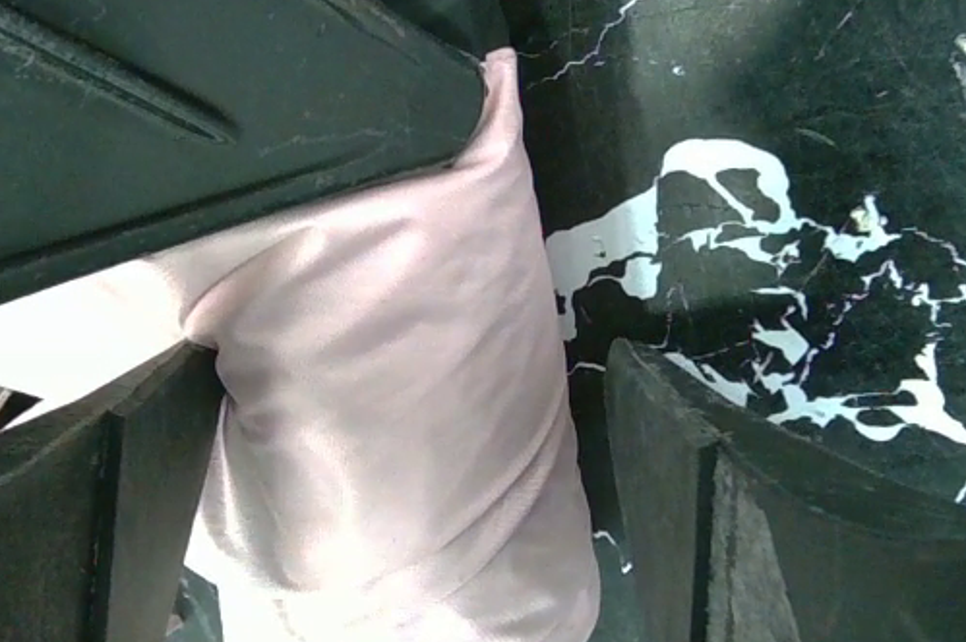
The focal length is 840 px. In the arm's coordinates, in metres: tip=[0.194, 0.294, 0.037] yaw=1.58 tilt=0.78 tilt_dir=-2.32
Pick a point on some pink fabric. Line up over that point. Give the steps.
Pink fabric: at (393, 554)
Going straight down, the gripper lands at: (410, 357)
Gap right in the picture ≈ 0.015 m (measured parallel to the ground, though from here the point appears left of the landing spot)
Gap up in the picture ≈ -0.020 m
Picture right, in the arm's axes = (cos(yaw), sin(yaw)) = (cos(1.58), sin(1.58)) = (-0.009, 1.000)
Picture up, in the arm's axes = (-sin(yaw), cos(yaw)) = (-1.000, -0.009)
Move = gap right * picture right + gap up * picture up = 0.015 * (-0.009, 1.000) + (-0.020) * (-1.000, -0.009) = (0.020, 0.015) m
Target = tip + move = (0.194, 0.294) + (0.020, 0.015) = (0.214, 0.309) m
Distance to move = sqrt(0.020^2 + 0.015^2) = 0.025 m
Already lined up (within 0.02 m)? 0.025 >= 0.02, so no
